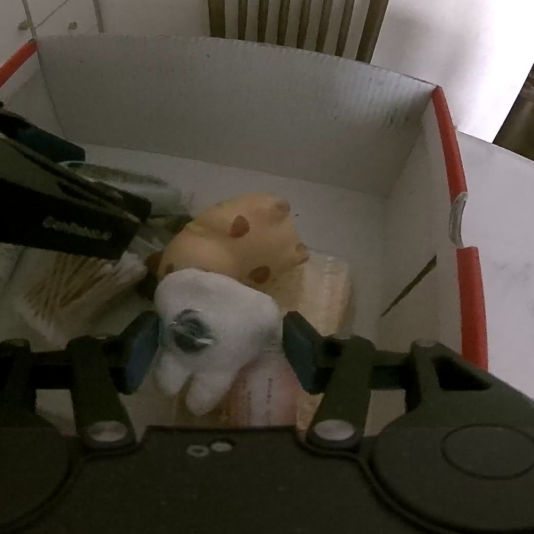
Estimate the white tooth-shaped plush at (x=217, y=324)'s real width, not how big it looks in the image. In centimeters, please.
~4.7 centimeters
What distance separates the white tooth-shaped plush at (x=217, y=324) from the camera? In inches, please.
~5.1 inches
